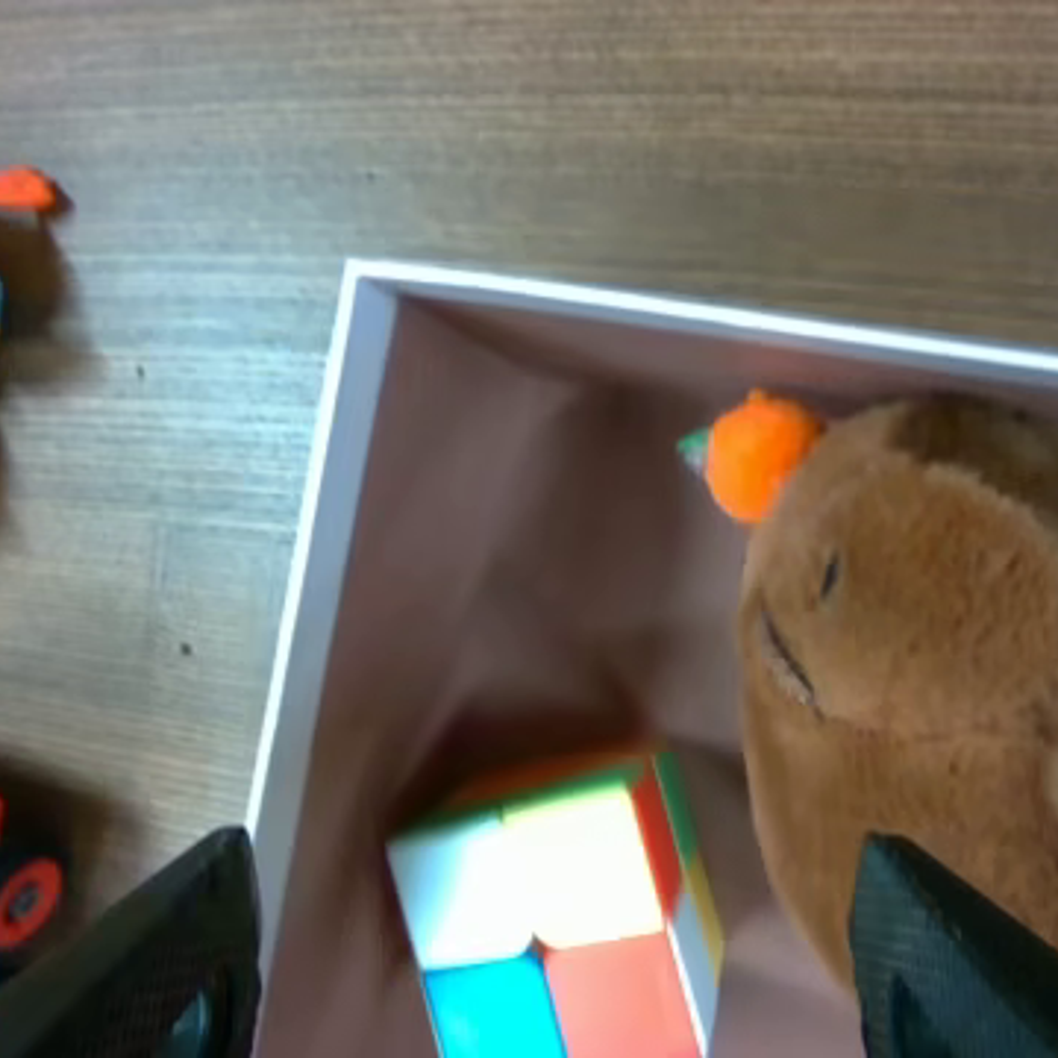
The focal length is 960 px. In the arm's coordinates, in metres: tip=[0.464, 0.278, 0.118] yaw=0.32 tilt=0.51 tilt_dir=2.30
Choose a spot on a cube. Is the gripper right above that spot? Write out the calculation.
Cube: at (559, 900)
Spot straight below the gripper: (686, 698)
Error right in the picture ≈ -0.018 m
Error up in the picture ≈ -0.031 m
Picture right, in the arm's axes = (cos(yaw), sin(yaw)) = (cos(0.32), sin(0.32)) = (0.949, 0.315)
Picture up, in the arm's axes = (-sin(yaw), cos(yaw)) = (-0.315, 0.949)
Move = error right × picture right + error up × picture up = -0.018 × (0.949, 0.315) + (-0.031) × (-0.315, 0.949) = (-0.007, -0.035) m
Goal = tip + move = (0.464, 0.278) + (-0.007, -0.035) = (0.457, 0.243) m
Length of the move = √((-0.007)² + (-0.035)²) = 0.036 m
Lined up (within 0.02 m)? 0.036 ≥ 0.02, so no
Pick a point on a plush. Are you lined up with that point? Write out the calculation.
Plush: at (1015, 733)
Spot straight below the gripper: (686, 698)
Error right in the picture ≈ 0.054 m
Error up in the picture ≈ 0.007 m, after correcting for the viewing angle (in raw pixels, the point is below the landing spot)
Picture right, in the arm's axes = (cos(yaw), sin(yaw)) = (cos(0.32), sin(0.32)) = (0.949, 0.315)
Picture up, in the arm's axes = (-sin(yaw), cos(yaw)) = (-0.315, 0.949)
Move = error right × picture right + error up × picture up = 0.054 × (0.949, 0.315) + 0.007 × (-0.315, 0.949) = (0.049, 0.024) m
Goal = tip + move = (0.464, 0.278) + (0.049, 0.024) = (0.513, 0.302) m
Length of the move = √(0.049² + 0.024²) = 0.055 m
Lined up (within 0.02 m)? 0.055 ≥ 0.02, so no
